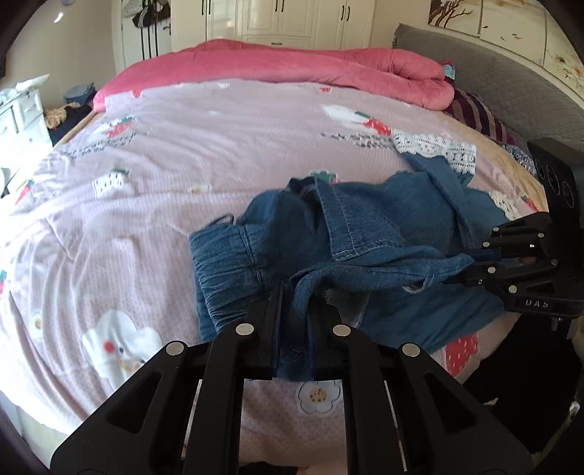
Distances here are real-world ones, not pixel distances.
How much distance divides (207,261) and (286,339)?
0.213ft

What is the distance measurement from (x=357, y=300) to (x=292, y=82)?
0.670 metres

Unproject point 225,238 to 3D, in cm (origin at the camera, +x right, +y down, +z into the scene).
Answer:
(-4.0, 0.3, 13.5)

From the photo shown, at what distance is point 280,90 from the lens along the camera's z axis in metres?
0.517

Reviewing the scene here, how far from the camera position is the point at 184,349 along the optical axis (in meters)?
0.064

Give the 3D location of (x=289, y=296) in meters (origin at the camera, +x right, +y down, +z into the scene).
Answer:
(-0.001, 0.031, 0.107)

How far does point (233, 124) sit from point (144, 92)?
0.447 m

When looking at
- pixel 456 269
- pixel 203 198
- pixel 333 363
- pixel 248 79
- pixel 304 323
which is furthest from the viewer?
pixel 248 79

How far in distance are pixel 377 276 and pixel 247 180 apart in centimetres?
20.4

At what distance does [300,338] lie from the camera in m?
0.101

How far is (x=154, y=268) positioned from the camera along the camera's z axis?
0.168m

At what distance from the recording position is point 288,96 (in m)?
0.486

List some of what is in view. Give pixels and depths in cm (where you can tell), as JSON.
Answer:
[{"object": "pink strawberry-print bedspread", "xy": [183, 145], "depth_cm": 31.0}, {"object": "gathered waistband", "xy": [223, 270], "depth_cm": 12.5}, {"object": "rolled pink duvet", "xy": [292, 66], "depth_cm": 56.8}, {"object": "grey headboard", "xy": [511, 84]}]

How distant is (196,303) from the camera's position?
14.2 cm

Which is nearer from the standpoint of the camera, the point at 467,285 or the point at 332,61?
the point at 467,285

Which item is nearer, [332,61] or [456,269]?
[456,269]

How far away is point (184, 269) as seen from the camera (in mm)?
174

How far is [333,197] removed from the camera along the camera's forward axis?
0.482 ft
